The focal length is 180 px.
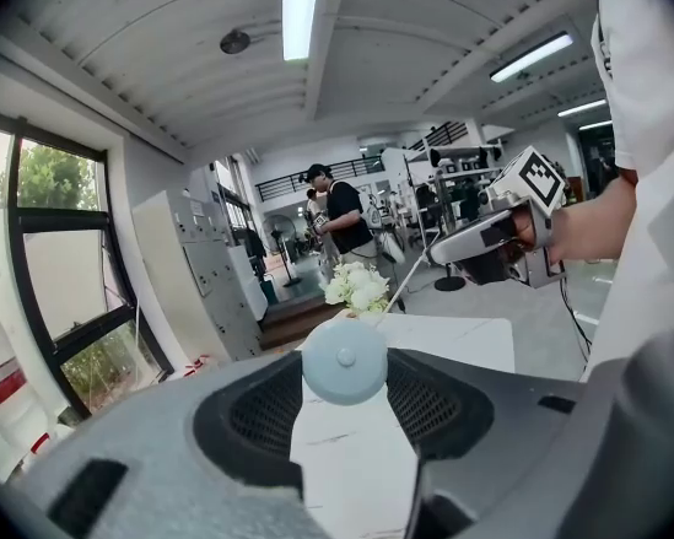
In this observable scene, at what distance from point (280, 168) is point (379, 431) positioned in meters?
5.619

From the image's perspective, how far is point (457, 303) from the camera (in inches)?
73.12

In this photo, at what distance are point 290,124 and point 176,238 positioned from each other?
2.160 m

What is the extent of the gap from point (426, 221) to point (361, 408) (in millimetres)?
3289

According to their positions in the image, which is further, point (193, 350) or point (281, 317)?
point (281, 317)

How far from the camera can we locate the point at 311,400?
0.450 m

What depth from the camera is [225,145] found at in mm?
2119

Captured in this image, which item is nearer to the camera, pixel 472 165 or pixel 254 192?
pixel 472 165

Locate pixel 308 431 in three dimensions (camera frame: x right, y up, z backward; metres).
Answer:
(-0.068, -0.383, -0.359)

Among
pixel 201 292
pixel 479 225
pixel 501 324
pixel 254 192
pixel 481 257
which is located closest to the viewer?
pixel 479 225

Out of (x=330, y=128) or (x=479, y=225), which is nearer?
(x=479, y=225)

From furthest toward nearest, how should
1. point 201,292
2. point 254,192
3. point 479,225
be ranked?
point 254,192
point 201,292
point 479,225

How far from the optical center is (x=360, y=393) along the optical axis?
86mm

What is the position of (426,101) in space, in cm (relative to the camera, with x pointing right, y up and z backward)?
(148.1, 278.5, -220.9)

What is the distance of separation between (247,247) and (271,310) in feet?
5.470

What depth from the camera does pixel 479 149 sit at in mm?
2332

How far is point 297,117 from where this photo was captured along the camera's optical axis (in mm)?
2160

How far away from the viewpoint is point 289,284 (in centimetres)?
382.4

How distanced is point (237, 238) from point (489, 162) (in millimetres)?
5253

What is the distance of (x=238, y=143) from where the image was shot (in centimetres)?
214.1

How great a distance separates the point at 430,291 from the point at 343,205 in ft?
5.480

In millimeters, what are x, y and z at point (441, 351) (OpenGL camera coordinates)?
(299, -241, -471)

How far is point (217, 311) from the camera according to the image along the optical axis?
148.2 cm
